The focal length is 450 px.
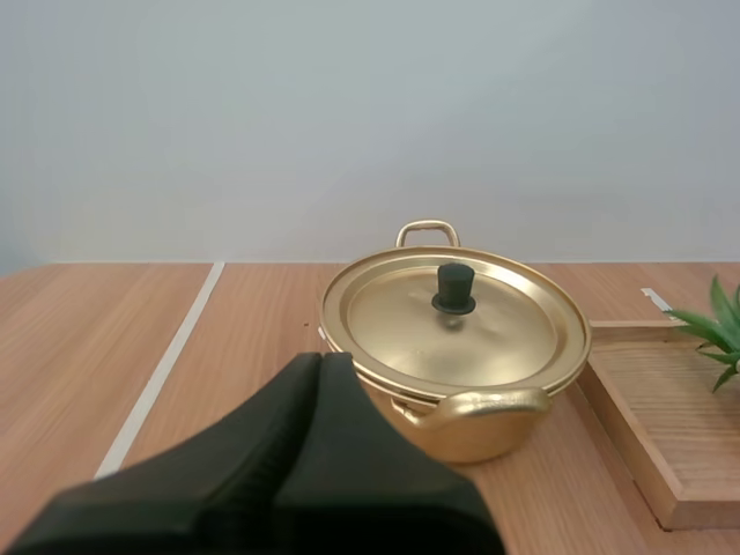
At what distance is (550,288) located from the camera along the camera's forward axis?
1.055ft

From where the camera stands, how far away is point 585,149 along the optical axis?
452 mm

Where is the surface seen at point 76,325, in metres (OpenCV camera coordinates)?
(-0.265, 0.043, 0.391)

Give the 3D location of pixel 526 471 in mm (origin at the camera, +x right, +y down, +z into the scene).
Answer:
(90, 119, 272)

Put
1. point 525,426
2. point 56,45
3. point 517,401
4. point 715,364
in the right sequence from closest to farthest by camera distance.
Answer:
point 517,401 < point 525,426 < point 715,364 < point 56,45

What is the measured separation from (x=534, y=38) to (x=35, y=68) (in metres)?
0.451

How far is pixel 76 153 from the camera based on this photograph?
17.25 inches

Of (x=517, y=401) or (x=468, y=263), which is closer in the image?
(x=517, y=401)

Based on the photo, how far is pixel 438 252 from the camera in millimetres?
362

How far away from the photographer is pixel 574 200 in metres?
0.477

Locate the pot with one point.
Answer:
[486,422]

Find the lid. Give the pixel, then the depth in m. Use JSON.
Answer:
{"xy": [392, 317], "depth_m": 0.287}

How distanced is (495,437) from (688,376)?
0.187 metres

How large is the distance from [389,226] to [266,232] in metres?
0.132

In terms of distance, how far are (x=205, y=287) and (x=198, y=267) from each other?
0.156ft

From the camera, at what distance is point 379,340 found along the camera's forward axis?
268mm

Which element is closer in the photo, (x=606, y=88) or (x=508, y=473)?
(x=508, y=473)

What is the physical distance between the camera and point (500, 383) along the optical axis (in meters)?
0.240

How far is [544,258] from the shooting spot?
50.7 cm
